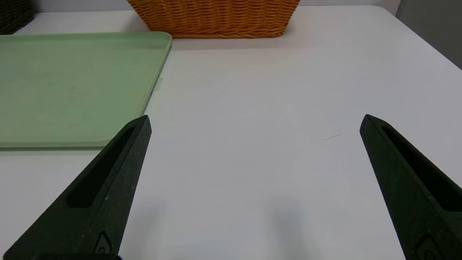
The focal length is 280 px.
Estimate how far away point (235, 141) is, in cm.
27.1
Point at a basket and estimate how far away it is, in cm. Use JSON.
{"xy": [190, 9], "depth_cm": 41.4}
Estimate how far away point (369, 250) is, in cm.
18.5
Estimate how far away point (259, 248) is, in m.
0.189
